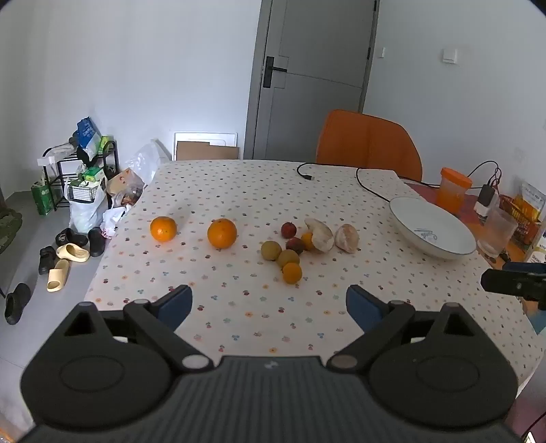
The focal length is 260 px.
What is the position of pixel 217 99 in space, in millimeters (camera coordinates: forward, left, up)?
(1594, 384, 904)

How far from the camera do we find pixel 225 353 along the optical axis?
0.222 meters

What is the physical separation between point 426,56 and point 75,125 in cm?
245.9

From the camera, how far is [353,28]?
54.59 inches

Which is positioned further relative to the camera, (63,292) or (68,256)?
(68,256)

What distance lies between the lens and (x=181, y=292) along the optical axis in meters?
0.122

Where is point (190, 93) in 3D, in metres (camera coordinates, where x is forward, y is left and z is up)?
(1.532, 0.570, 0.942)

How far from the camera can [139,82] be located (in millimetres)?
1397

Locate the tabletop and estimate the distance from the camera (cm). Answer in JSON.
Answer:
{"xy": [239, 317], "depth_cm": 26.2}

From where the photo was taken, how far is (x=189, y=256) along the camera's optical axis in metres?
0.332

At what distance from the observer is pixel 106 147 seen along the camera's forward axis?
1463 mm

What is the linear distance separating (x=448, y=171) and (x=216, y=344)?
0.688 meters

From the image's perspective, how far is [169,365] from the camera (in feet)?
0.199

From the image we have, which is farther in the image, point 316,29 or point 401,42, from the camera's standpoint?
point 316,29

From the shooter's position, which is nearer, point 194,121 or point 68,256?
point 68,256

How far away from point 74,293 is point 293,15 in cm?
219.7

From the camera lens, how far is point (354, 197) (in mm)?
557

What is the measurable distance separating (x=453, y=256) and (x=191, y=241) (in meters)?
0.433
